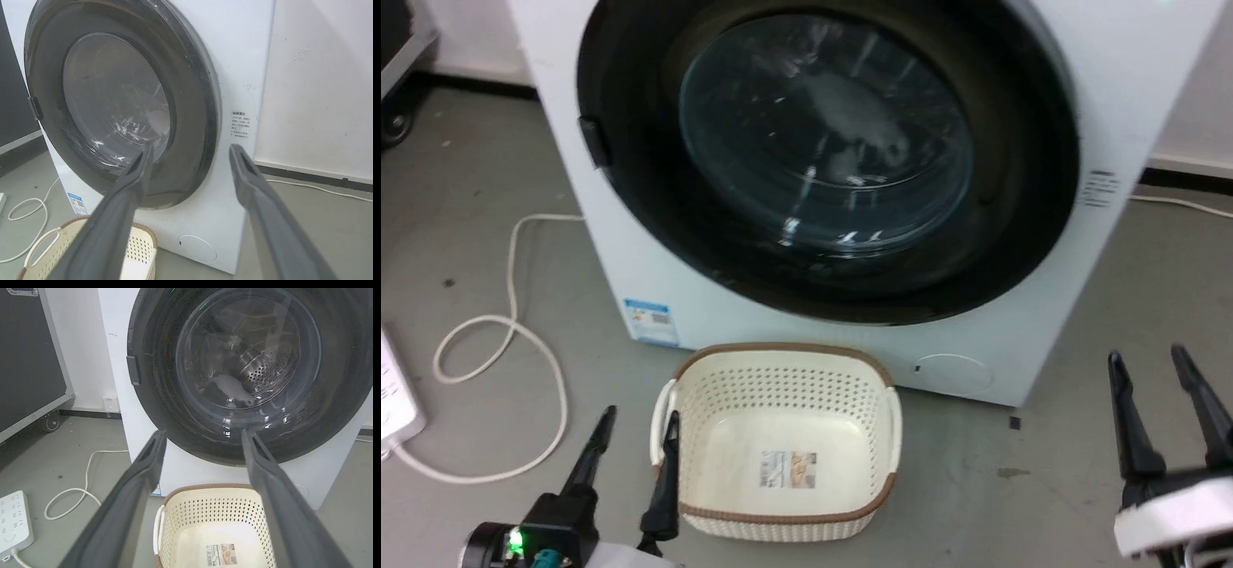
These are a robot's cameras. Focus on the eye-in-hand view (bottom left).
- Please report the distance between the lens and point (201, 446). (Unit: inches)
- It's about 19.2 in away.
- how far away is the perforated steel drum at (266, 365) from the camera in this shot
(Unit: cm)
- The camera is 43.0 cm from the perforated steel drum at (266, 365).
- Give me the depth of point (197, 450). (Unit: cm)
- About 49.6 cm.
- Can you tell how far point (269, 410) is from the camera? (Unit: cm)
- Approximately 46.4 cm.
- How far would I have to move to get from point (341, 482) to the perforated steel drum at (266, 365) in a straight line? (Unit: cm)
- Around 64.6 cm, point to point.
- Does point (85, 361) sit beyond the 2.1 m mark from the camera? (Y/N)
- N
